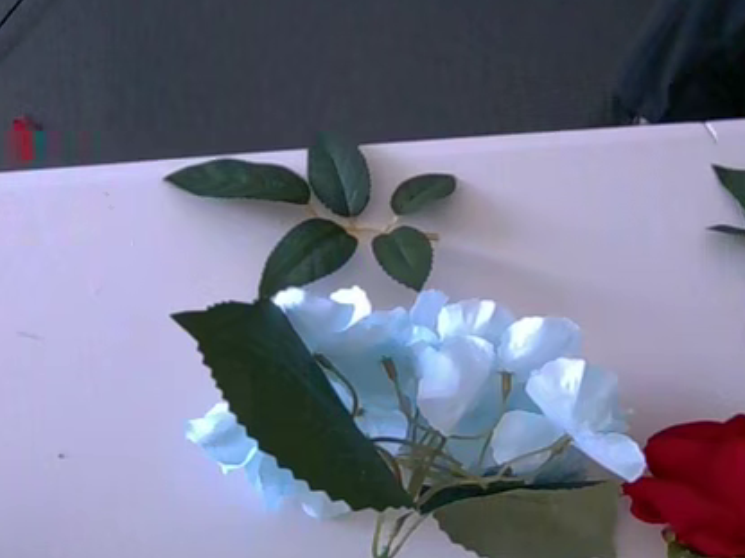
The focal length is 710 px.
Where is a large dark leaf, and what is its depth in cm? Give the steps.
Position in the image: (309, 250)
Opposite edges: (262, 272), (349, 233)
Size in pixels = sqrt((349 - 262)^2 + (272 - 233)^2) = 95 px
Actual size: about 4.9 cm
Distance = focal length * actual size / size in pixels = 710 * 4.9 / 95 = 36.6 cm
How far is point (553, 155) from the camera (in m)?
0.407
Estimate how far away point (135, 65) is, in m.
1.220
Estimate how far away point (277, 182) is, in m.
0.370
